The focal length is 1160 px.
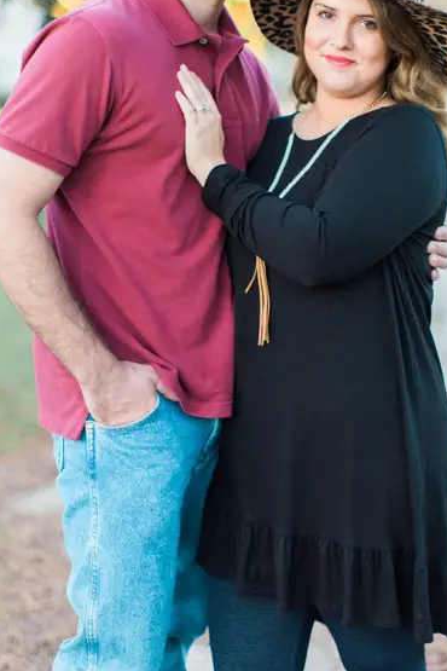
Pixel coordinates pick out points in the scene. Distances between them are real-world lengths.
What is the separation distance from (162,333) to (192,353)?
0.26ft

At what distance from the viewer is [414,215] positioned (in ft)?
7.42

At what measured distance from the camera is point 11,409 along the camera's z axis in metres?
7.09

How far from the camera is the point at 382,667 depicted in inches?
94.7

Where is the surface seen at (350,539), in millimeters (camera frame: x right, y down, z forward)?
(255, 407, 2327)

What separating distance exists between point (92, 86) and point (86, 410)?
64 cm

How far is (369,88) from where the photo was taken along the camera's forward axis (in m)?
2.44

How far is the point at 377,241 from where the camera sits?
222 centimetres

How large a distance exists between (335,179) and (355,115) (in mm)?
232

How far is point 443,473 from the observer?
2.39m

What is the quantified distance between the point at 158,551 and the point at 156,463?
18 cm

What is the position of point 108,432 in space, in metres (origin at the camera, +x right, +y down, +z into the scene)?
(-0.23, 0.19, 2.33)

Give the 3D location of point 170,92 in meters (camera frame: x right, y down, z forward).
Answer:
(-0.11, -0.49, 2.30)

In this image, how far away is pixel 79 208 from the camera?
2322mm

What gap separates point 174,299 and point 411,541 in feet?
2.23

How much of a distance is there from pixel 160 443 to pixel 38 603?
2.21 meters

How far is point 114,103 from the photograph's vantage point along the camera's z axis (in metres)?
2.22

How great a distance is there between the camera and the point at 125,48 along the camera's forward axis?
222 centimetres
